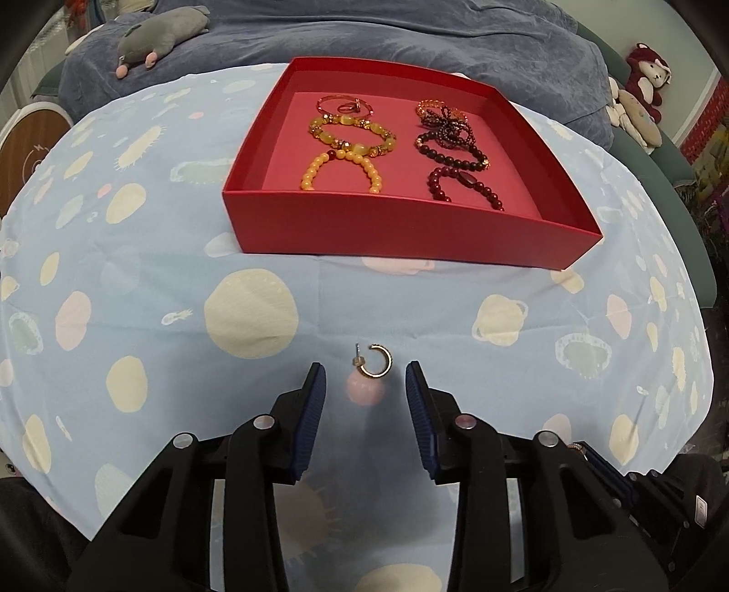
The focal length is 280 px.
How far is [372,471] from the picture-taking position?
0.377ft

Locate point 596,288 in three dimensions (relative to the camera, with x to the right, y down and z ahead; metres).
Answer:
(0.205, -0.007, 0.187)

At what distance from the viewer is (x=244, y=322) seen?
0.453ft

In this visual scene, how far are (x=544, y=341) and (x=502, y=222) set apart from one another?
0.086m

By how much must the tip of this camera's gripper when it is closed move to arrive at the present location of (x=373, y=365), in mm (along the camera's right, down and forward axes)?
(5, 0, 8)

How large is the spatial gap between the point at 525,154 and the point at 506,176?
0.119ft

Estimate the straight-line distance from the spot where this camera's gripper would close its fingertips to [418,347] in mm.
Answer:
33

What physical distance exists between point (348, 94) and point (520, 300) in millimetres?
281

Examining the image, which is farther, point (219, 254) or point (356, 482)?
point (219, 254)

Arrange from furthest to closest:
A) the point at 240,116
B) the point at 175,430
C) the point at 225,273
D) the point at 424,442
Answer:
1. the point at 240,116
2. the point at 225,273
3. the point at 175,430
4. the point at 424,442

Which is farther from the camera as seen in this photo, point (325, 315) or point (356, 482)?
point (325, 315)

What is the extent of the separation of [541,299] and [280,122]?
0.853 ft

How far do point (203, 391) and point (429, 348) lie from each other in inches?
4.78

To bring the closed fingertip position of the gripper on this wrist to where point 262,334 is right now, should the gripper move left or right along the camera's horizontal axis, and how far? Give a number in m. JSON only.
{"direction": "left", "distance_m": 0.052}

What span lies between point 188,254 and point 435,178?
18.5cm

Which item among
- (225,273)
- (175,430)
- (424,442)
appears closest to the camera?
(424,442)

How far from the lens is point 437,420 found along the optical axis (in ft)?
0.262

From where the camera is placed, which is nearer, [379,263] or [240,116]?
[379,263]

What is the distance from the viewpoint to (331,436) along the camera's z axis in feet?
0.394

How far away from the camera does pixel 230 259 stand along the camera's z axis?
5.97 inches

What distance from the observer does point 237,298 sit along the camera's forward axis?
0.143 meters

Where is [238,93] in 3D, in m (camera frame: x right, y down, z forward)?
(-0.155, -0.249, 0.253)

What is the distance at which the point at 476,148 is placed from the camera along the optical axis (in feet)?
0.767

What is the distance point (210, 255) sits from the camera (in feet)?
0.497

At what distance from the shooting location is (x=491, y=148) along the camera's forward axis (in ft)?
0.819

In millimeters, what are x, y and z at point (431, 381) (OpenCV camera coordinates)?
(34, 45, 138)

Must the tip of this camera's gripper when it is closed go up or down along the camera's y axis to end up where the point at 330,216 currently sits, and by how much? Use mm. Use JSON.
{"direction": "up", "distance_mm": 73}
